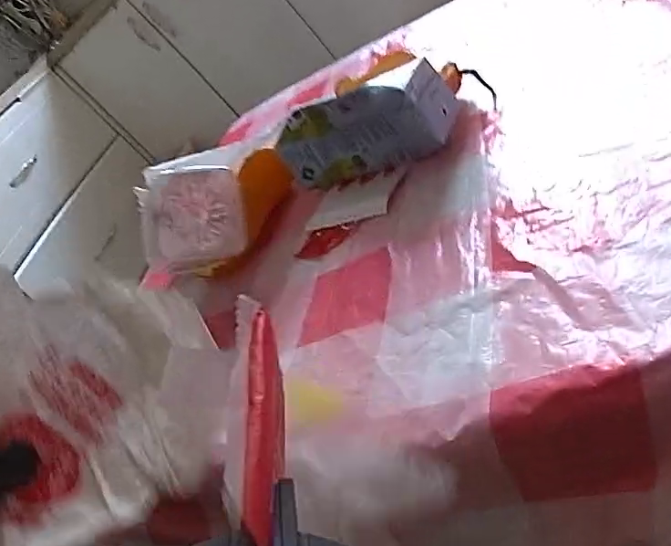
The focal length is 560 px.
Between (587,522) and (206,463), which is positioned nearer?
(587,522)

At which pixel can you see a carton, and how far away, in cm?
(371, 128), 34.4 cm

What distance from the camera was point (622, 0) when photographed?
13.58 inches

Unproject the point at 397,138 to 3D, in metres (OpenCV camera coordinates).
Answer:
(0.039, -0.083, 0.338)

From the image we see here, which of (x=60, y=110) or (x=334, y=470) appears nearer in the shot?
(x=334, y=470)

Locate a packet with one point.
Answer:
(193,219)

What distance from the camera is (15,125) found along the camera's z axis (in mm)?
1424

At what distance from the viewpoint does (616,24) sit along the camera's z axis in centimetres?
32.7

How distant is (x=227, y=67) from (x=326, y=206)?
1342mm

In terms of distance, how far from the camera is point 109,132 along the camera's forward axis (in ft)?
5.679

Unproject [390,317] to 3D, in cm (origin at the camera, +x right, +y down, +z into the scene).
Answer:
(2.6, 2.0, 25.9)

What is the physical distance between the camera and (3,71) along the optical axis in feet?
6.490

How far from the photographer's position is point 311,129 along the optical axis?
0.378 m

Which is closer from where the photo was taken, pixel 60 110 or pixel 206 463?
pixel 206 463

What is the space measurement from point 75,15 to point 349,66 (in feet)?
5.898

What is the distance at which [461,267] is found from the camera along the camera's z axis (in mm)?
254

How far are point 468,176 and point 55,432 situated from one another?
0.246m

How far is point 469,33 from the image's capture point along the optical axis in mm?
454

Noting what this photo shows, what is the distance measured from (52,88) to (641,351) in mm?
1835
